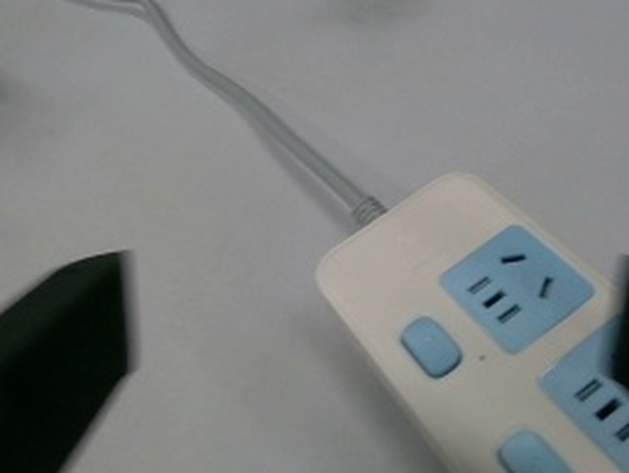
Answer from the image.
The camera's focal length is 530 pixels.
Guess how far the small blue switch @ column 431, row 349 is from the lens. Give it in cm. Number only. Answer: 15.8
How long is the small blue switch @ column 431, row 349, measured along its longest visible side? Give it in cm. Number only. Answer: 1.7
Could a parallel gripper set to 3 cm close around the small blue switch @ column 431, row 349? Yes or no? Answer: Yes
